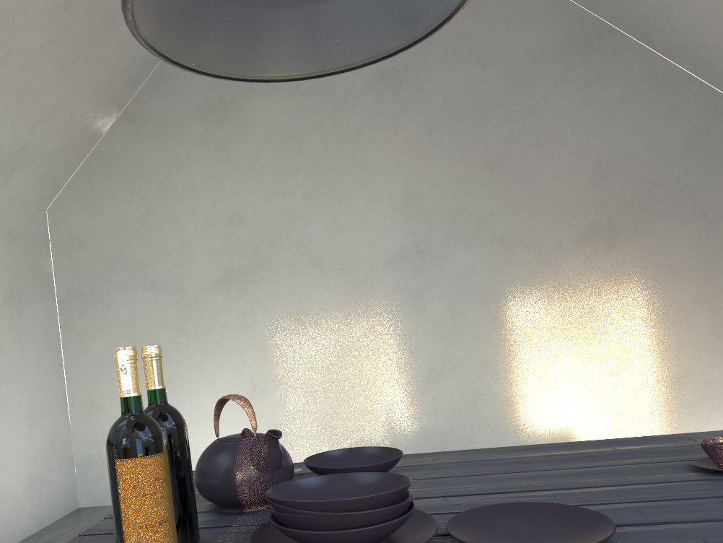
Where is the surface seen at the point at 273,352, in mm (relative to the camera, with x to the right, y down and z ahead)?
(-659, 601, 4618)

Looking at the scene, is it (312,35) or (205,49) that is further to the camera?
(312,35)

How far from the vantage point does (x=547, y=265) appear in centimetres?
459

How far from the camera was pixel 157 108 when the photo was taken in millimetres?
4827

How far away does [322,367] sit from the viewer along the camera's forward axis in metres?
4.59

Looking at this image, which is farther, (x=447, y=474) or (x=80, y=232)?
(x=80, y=232)

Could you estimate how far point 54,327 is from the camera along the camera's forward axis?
4632mm

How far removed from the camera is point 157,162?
15.7 feet

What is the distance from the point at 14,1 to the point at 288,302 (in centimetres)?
250

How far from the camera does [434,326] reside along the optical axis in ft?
15.0

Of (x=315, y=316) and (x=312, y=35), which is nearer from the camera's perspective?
(x=312, y=35)

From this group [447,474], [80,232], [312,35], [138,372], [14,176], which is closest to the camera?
[138,372]

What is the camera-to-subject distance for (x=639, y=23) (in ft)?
14.9

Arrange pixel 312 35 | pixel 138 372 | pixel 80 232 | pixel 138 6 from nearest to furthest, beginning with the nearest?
pixel 138 6
pixel 138 372
pixel 312 35
pixel 80 232

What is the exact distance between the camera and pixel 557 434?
448 cm

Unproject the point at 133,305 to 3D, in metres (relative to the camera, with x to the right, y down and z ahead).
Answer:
(-1.75, 0.26, 4.70)

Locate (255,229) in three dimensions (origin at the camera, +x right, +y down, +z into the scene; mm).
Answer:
(-786, -316, 4705)

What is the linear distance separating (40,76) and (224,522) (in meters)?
3.63

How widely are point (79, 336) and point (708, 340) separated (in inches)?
177

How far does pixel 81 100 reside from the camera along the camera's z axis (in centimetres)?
434

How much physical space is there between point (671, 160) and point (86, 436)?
4.66 m

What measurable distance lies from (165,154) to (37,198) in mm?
1032

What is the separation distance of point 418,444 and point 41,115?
3414mm
